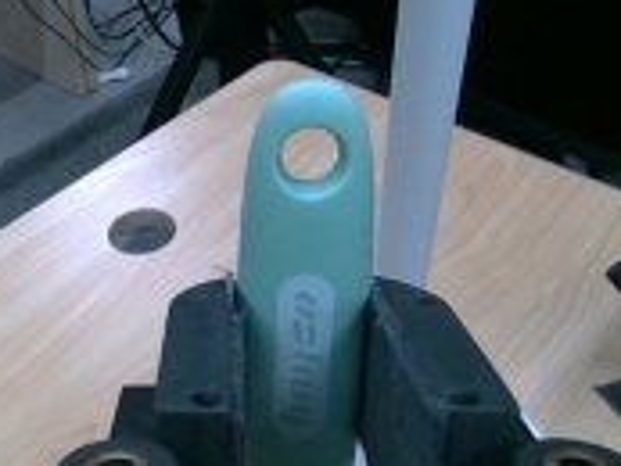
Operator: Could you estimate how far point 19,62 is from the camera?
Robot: Roughly 6.4 feet.
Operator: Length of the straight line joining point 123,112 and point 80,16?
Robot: Roughly 0.8 feet.
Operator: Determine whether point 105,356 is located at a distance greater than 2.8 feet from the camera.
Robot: No.
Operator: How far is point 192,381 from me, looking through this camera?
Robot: Roughly 0.3 feet.
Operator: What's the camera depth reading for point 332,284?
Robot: Roughly 0.3 feet.
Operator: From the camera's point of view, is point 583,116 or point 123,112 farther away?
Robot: Point 123,112.
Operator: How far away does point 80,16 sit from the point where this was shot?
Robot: Roughly 5.8 feet.
